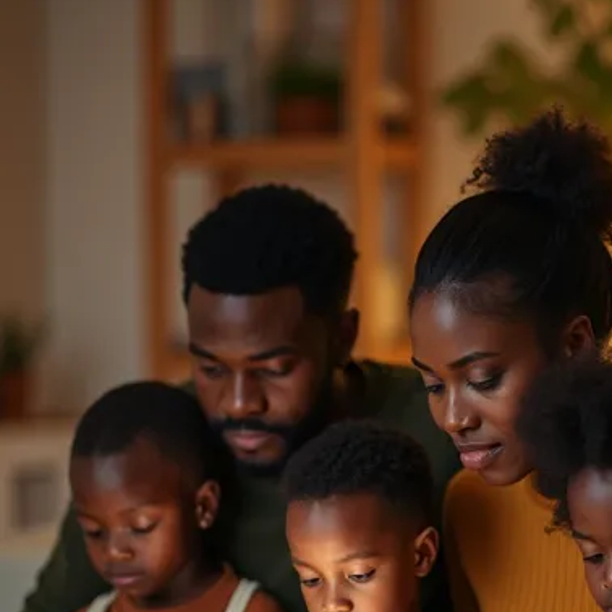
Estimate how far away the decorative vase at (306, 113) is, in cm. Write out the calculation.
Endpoints: (274, 115), (339, 115)
True size: about 17.2 cm
Apparent size = 339 - 274 = 65 px
Focal length: about 1910 px
Distance = focal length * true size / apparent size = 1910 * 17.2 / 65 = 505.4 cm
